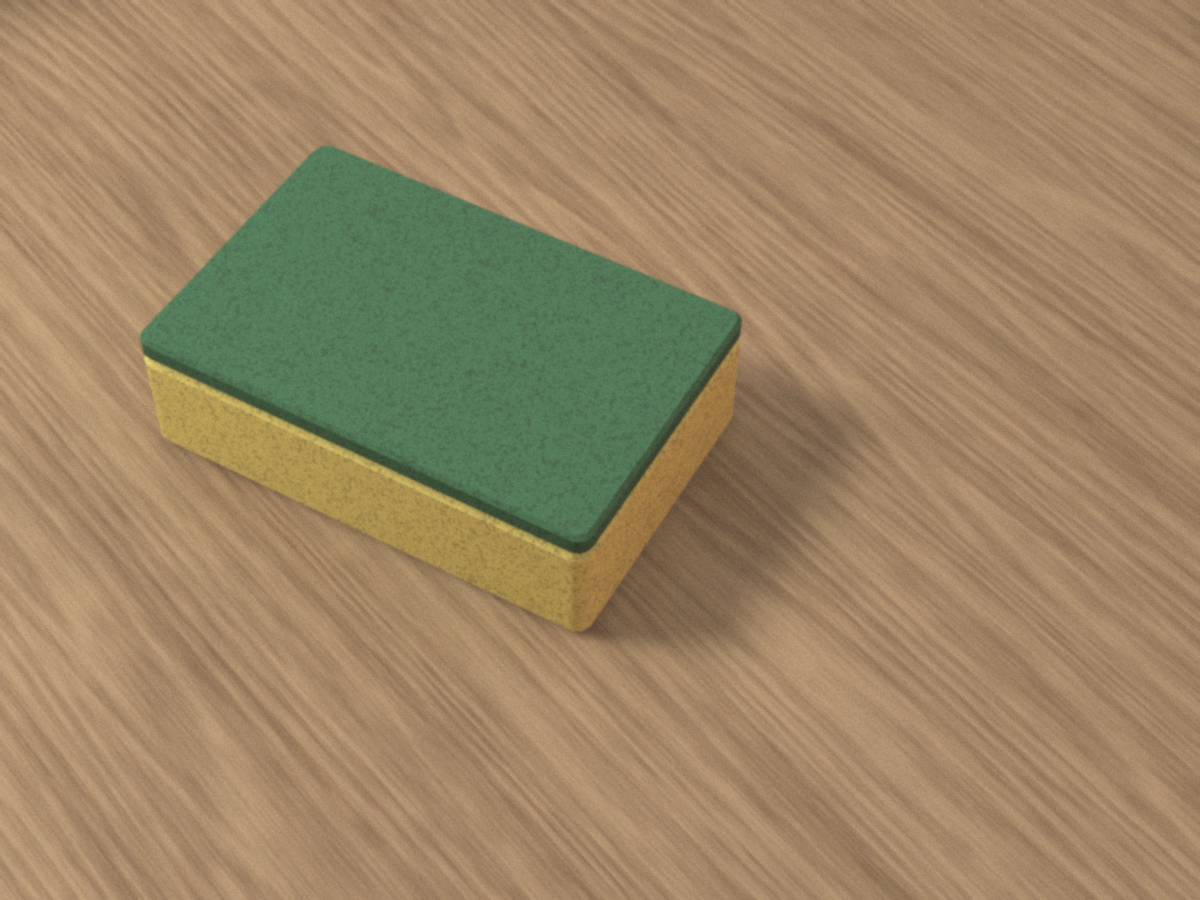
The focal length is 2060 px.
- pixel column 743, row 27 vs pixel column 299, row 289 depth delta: 11.5 centimeters
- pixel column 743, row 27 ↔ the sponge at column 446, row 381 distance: 18.3 centimeters
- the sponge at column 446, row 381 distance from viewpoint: 44.7 centimeters
